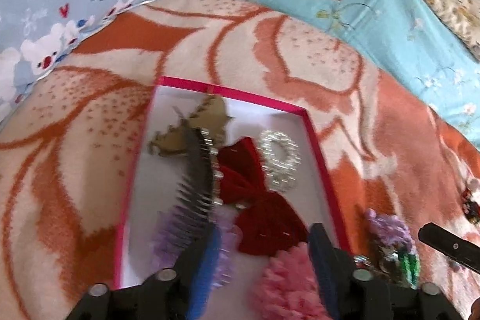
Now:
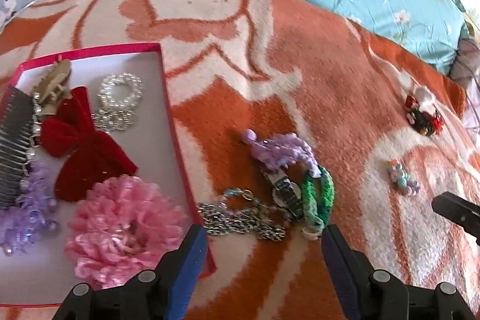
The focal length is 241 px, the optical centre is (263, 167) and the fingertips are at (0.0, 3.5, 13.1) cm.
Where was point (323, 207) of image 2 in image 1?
[413, 276]
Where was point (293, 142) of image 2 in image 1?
[397, 223]
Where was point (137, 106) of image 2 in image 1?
[295, 170]
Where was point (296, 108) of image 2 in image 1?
[393, 191]
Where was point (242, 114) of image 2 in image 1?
[360, 191]
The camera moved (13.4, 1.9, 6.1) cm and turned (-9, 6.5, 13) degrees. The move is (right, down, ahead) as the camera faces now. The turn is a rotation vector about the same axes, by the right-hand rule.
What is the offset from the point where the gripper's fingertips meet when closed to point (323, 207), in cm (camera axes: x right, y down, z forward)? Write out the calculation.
In image 1: (413, 276)
Lens distortion: too large to triangulate
Depth ≈ 22.9 cm
Right of the camera ≈ 5.9 cm
Down from the camera ≈ 4.0 cm
From the fingertips = (right, down, depth) − fingertips = (5.9, 4.0, 22.9) − (0.0, 3.5, 13.1) = (5.9, 0.5, 9.8) cm
Would closing now pinch that exact spot? no
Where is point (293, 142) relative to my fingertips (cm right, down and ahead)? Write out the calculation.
In image 1: (397, 223)
Lens distortion: too large to triangulate
Depth ≈ 27.1 cm
Right of the camera = (x − centre x) × depth / focal length = (293 − 263) × 27.1 / 241 = 3.4 cm
Down from the camera = (y − centre y) × depth / focal length = (142 − 167) × 27.1 / 241 = -2.8 cm
From the fingertips = (right, down, depth) − fingertips = (3.4, -2.8, 27.1) − (0.0, 3.5, 13.1) = (3.4, -6.3, 14.0) cm
Would closing now pinch that exact spot? no
